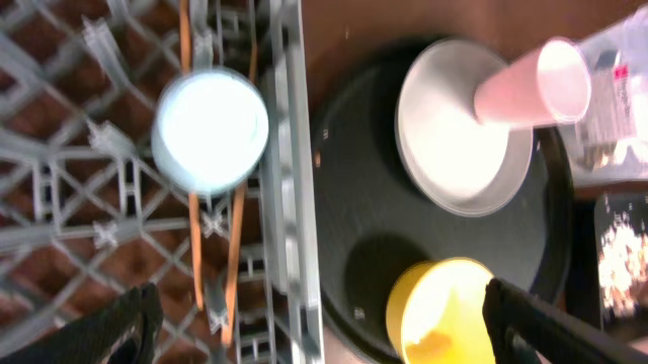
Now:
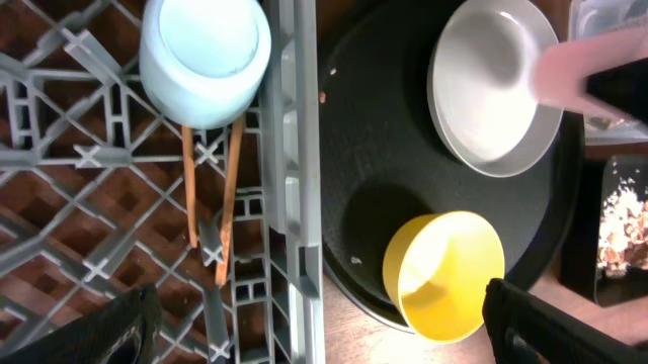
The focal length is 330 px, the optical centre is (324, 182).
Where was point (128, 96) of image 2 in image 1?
[140, 171]
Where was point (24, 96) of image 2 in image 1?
[48, 175]
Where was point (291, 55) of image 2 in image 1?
[286, 128]
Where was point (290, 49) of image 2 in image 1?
[285, 123]
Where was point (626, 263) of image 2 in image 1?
[633, 301]
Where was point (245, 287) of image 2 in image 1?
[250, 346]
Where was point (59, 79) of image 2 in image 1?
[79, 159]
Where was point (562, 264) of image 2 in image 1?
[567, 305]
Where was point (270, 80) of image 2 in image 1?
[269, 151]
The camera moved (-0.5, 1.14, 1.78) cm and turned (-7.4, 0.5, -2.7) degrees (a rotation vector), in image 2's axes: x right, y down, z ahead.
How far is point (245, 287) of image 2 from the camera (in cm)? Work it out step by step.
In image 1: (250, 346)
Lens distortion: small
With the camera's turn undone = (250, 346) rotated by (7.4, -0.5, 2.7) degrees = (245, 293)
Parallax in y = 293 − 287 = 6 px, too small to triangulate
Depth by eye ≈ 26.5 cm
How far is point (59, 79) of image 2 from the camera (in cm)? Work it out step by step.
In image 1: (79, 159)
Lens distortion: small
With the camera's turn undone = (79, 159) rotated by (7.4, -0.5, 2.7) degrees = (72, 103)
Parallax in y = 103 − 79 = 24 px
Pixels from centre = 103 − 182 = -79 px
Depth = (focal length × move down − pixels from centre × move ahead) / parallax = (330 × 1.14 − (-79) × 1.78) / 24 = (376.2 − (-140.62)) / 24 = 516.82 / 24 = 21.5 cm
